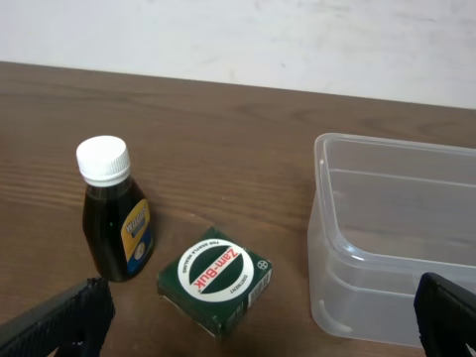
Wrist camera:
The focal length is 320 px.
Does the bottle stretch wider than 2 cm? (Y/N)
Y
What's the distance between the white cap seen at (100, 153) and the container seen at (450, 211)? Answer in centimeters. No need to be exact.
31
Grasp planning: width of the green Zam-Buk box? Answer in centimeters. No need to be exact.
6
